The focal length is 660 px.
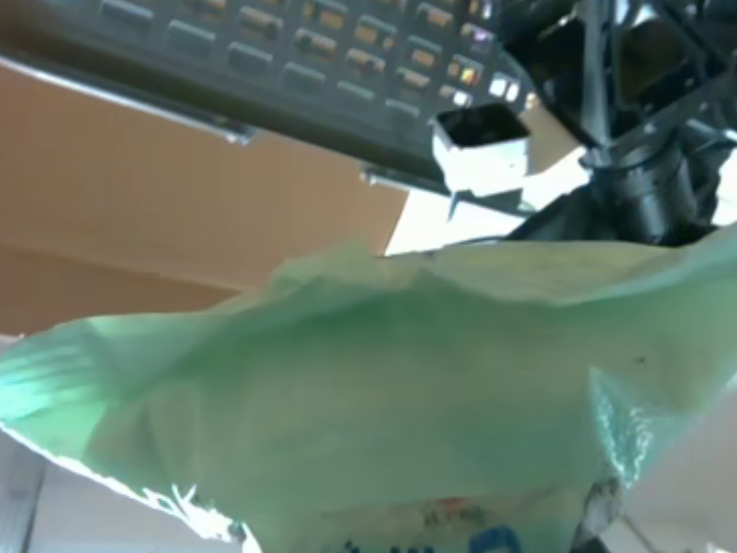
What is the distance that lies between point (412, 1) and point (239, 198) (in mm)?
323

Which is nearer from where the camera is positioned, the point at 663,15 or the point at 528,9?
the point at 663,15

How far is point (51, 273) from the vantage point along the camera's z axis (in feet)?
2.28

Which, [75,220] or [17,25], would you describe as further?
[75,220]

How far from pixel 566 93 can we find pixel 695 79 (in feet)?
0.23

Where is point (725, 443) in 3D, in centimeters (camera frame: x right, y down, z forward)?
(149.3, 69.9, 260.5)

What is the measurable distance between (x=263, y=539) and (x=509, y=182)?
0.973 ft

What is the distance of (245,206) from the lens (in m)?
0.70

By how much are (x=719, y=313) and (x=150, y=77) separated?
403 mm

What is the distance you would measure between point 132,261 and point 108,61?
1.091ft

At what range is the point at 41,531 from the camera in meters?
2.42

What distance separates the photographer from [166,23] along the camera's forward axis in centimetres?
41.0

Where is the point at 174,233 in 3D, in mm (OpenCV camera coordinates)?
(-197, -46, 702)

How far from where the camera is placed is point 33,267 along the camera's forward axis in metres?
0.69

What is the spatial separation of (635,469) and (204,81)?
403 millimetres

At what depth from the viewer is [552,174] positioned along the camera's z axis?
385 mm

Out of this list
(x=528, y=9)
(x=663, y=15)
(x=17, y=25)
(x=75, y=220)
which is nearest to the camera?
(x=663, y=15)

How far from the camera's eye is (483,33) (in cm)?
44.8

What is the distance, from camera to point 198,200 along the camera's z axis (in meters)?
0.69

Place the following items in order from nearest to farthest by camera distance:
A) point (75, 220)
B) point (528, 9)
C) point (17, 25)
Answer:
1. point (528, 9)
2. point (17, 25)
3. point (75, 220)

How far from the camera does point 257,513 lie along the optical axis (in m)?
0.07

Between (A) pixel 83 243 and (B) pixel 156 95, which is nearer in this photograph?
(B) pixel 156 95

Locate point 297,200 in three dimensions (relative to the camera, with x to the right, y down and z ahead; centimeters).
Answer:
(-7.2, -8.1, 70.4)
